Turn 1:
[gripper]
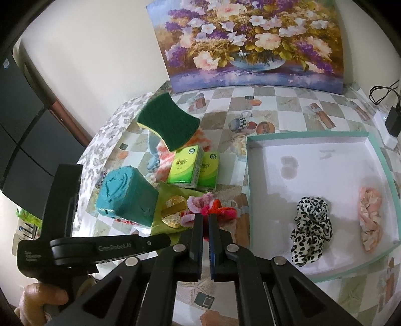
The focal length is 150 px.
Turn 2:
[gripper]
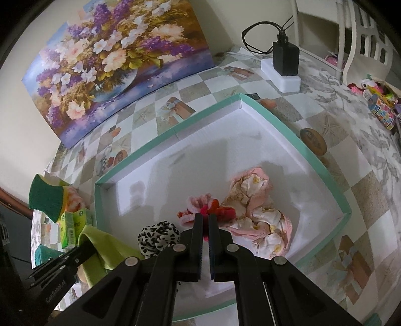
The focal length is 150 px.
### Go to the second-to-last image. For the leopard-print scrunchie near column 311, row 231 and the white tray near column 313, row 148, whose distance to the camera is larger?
The white tray sits farther back.

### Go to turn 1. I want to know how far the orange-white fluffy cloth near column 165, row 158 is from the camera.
Somewhere near 287 mm.

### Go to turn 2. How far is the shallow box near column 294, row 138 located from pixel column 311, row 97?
About 154 mm, straight-line.

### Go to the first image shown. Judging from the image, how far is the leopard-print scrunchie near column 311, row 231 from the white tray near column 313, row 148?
About 158 mm, straight-line.

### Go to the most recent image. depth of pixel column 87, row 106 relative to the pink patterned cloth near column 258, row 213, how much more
Depth difference is 196 mm.

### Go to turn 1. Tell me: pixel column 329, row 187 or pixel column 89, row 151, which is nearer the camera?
Should be pixel column 329, row 187.

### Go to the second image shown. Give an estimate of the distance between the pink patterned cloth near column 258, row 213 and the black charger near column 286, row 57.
My estimate is 261 mm.

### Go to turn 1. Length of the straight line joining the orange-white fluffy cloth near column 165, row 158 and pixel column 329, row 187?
Best guess: 293 mm.

